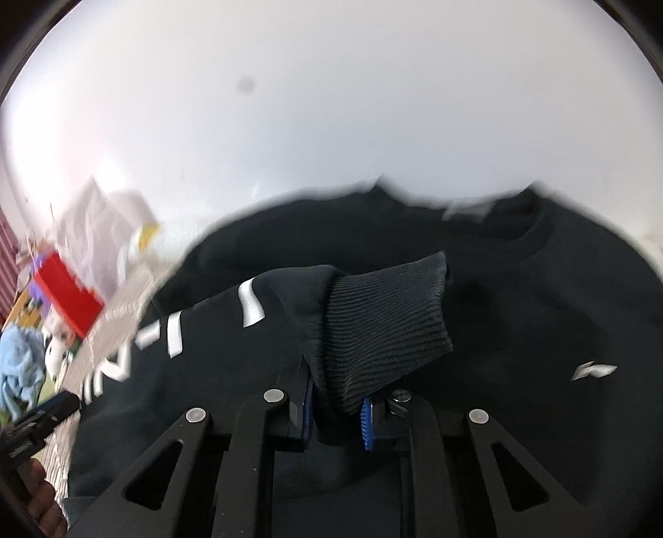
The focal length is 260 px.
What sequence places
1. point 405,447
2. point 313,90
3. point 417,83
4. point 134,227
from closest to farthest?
point 405,447 → point 417,83 → point 313,90 → point 134,227

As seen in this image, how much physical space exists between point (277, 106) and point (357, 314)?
22.2 centimetres

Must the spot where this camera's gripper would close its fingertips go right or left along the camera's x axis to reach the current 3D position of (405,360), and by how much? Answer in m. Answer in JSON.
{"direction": "right", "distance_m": 0.023}

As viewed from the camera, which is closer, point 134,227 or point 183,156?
point 183,156

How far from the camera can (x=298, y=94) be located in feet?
0.634

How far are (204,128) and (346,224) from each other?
0.213 metres

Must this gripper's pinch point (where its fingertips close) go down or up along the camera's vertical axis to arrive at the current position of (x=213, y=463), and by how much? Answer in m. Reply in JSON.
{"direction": "down", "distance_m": 0.018}

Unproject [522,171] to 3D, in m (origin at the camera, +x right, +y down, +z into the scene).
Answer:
(0.184, -0.106, 0.182)

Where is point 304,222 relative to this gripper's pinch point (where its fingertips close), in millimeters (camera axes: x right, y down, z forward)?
(-27, -85, 85)

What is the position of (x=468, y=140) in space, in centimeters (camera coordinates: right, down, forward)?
(12.2, -12.7, 18.4)

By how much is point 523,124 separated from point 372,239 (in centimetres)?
18.7

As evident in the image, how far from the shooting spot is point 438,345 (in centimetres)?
8.2

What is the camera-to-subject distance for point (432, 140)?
0.641ft

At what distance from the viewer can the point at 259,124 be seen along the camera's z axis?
22.1 centimetres

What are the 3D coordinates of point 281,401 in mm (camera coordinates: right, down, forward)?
(-17, 39, 73)

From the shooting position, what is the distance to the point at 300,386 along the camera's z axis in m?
0.083

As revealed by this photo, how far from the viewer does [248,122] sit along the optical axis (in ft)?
0.724

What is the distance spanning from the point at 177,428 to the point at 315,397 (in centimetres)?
5.0

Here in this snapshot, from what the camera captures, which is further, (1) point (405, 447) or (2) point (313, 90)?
(2) point (313, 90)

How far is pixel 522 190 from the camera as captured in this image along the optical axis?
194 mm

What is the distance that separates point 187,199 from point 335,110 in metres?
0.246

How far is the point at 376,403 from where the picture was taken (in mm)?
78

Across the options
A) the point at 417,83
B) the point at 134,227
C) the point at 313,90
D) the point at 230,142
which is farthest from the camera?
the point at 134,227

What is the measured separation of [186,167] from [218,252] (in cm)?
16.2

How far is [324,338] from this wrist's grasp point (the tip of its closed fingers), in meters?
0.035

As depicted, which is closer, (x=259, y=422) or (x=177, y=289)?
(x=259, y=422)

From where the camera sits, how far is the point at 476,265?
16.9 centimetres
